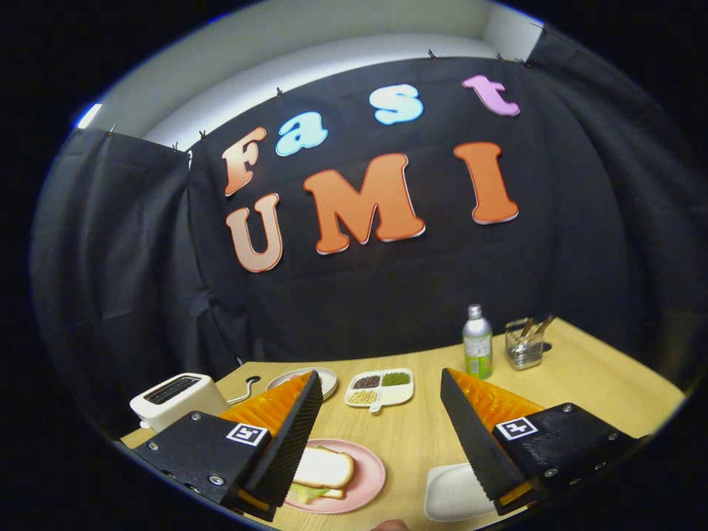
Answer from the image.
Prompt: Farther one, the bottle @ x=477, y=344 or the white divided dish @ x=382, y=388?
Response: the white divided dish

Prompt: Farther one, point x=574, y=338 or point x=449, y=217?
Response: point x=449, y=217

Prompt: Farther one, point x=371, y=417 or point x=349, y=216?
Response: point x=349, y=216

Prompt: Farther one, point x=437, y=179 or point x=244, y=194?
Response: point x=244, y=194

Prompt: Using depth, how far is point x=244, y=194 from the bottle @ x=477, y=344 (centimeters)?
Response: 105.5 centimetres

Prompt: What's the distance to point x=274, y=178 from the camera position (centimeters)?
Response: 88.8 centimetres

